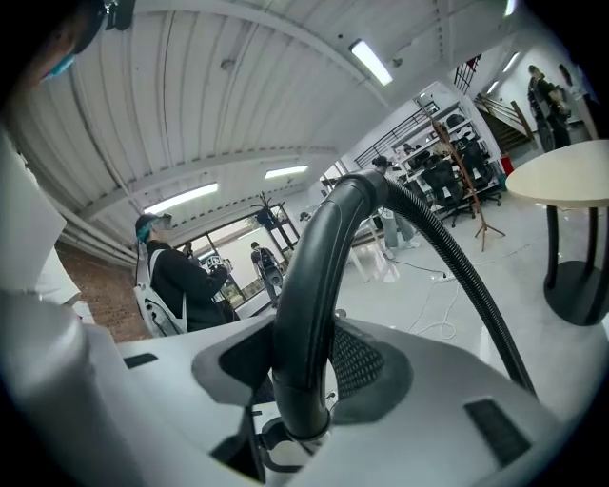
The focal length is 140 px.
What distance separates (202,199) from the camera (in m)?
2.719

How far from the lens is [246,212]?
4.176 metres

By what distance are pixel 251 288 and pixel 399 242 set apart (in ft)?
12.860

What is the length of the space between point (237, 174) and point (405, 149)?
3.717 m

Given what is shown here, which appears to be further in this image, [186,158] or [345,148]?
[345,148]

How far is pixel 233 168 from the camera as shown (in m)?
2.438

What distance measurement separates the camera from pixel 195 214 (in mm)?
3049

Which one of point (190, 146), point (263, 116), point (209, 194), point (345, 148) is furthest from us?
point (345, 148)

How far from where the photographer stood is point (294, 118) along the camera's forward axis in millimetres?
1981

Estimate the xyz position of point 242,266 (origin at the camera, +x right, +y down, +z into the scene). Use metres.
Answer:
(-1.745, 0.567, 4.007)

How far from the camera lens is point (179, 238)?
3076mm

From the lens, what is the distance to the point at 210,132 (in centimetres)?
145.6

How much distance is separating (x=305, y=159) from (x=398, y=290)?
3437 mm

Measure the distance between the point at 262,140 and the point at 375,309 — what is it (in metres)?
3.083

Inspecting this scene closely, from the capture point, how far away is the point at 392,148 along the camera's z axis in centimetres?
263.6

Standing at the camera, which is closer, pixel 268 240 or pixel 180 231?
pixel 180 231

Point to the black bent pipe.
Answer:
(318, 277)

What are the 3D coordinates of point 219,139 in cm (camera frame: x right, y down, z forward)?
(-120.6, -157.3, 164.8)
